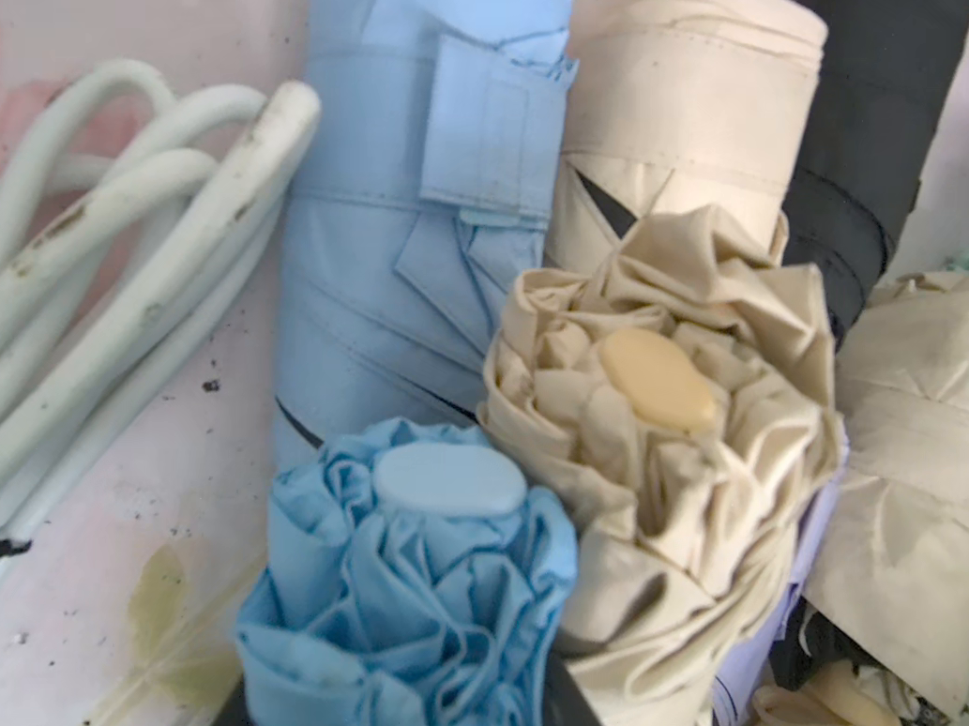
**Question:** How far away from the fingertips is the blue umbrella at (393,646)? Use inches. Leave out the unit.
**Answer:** 1.1

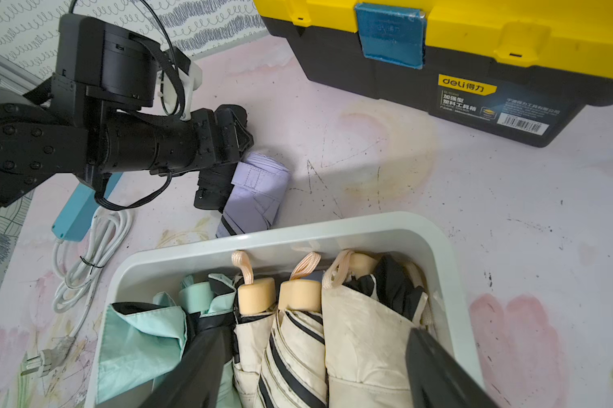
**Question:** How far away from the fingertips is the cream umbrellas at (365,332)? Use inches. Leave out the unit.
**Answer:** 4.2

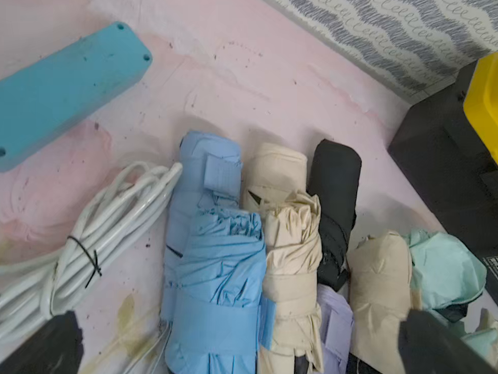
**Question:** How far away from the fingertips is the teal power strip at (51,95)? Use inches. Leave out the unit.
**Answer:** 9.7

